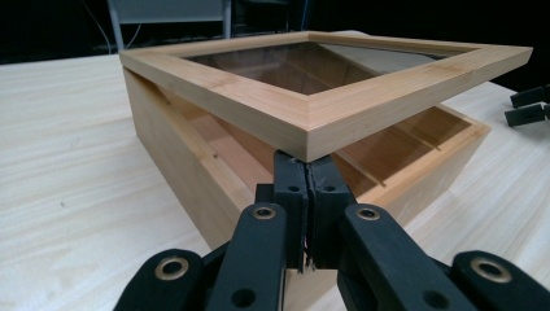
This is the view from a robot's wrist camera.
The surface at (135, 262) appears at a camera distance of 7.3in.
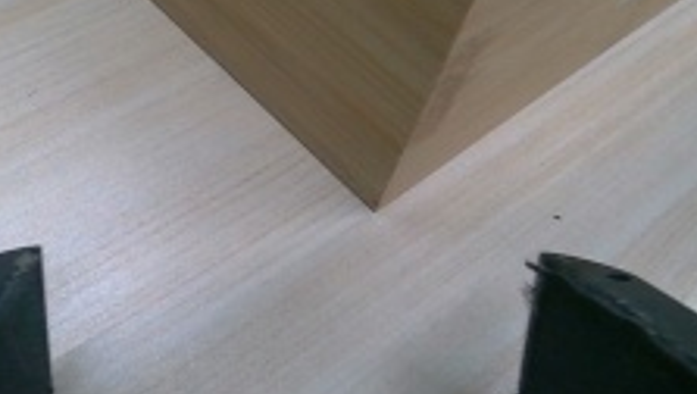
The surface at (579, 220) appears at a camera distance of 5.5in.
